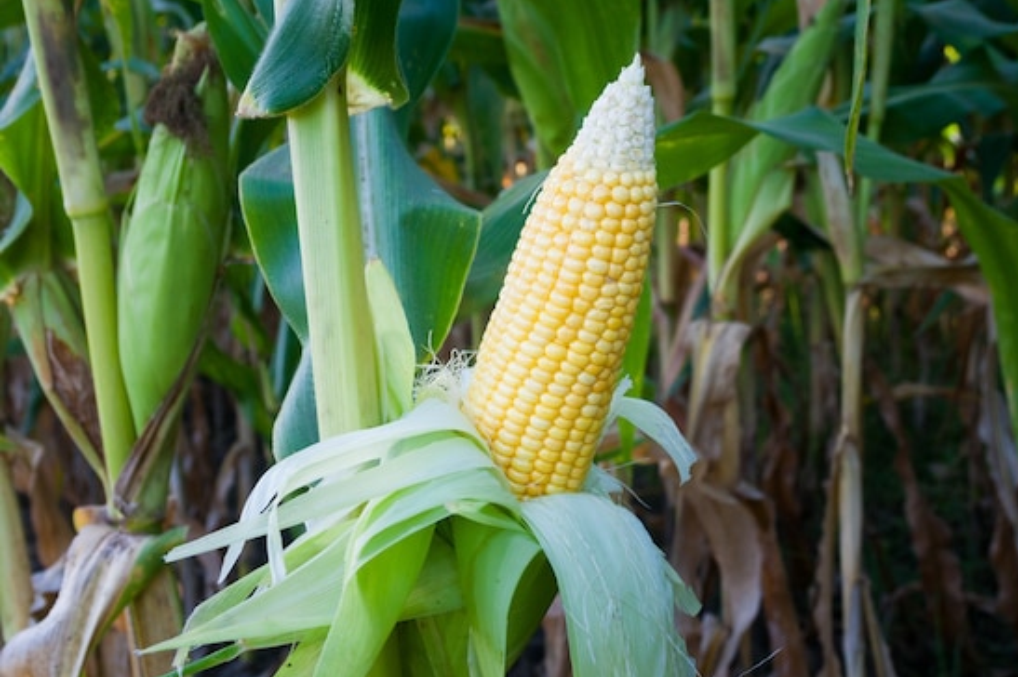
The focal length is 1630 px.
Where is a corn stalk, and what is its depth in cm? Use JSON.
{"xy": [77, 190], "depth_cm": 84.3}
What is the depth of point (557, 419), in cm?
67.3
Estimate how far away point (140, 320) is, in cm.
84.1
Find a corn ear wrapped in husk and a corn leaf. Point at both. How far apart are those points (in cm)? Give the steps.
Corn ear wrapped in husk: at (174, 227), depth ≈ 85.3 cm
Corn leaf: at (1000, 278), depth ≈ 107.1 cm
Difference in the image plane ≈ 48.7 cm
Depth difference = 107.1 - 85.3 = 21.8 cm
Straight-line distance = sqrt(difference in the image plane^2 + depth difference^2) = sqrt(48.7^2 + 21.8^2) = 53.4 cm
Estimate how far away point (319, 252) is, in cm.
67.0
